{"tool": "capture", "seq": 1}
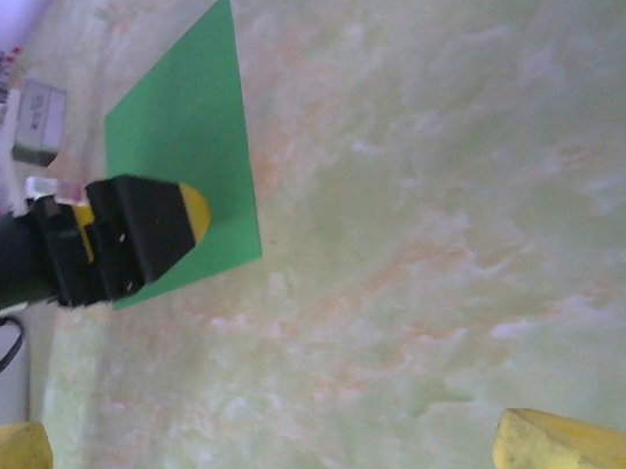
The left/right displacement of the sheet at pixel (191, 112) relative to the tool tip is 0.055 m left.
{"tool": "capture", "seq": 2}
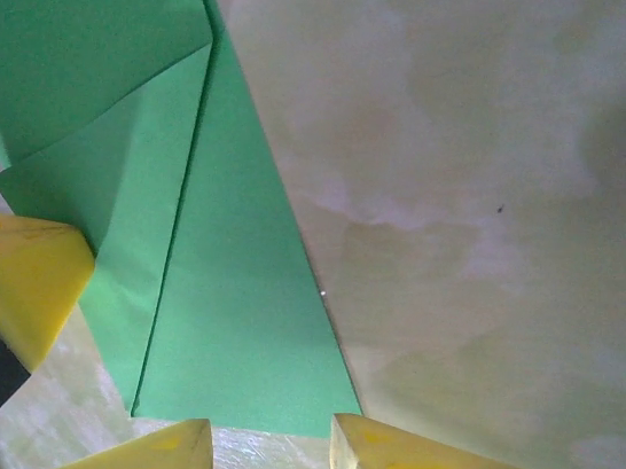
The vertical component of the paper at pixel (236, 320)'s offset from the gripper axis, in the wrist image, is 0.009 m up.
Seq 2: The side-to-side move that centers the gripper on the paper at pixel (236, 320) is 0.008 m left.
